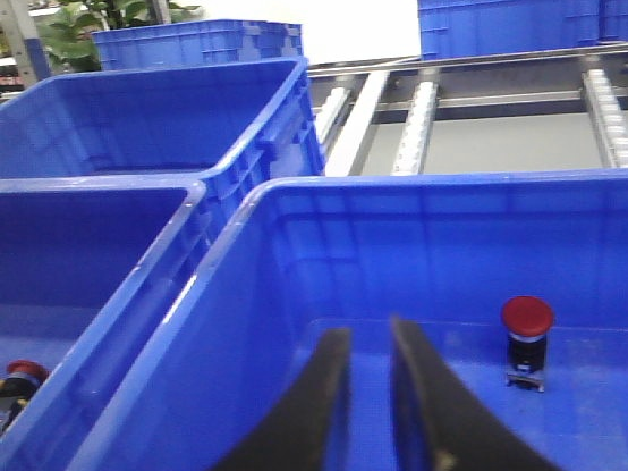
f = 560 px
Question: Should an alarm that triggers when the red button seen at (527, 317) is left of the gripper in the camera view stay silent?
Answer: yes

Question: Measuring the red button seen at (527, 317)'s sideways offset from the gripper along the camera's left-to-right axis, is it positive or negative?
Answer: positive

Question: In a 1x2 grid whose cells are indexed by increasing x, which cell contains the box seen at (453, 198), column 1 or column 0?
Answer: column 1

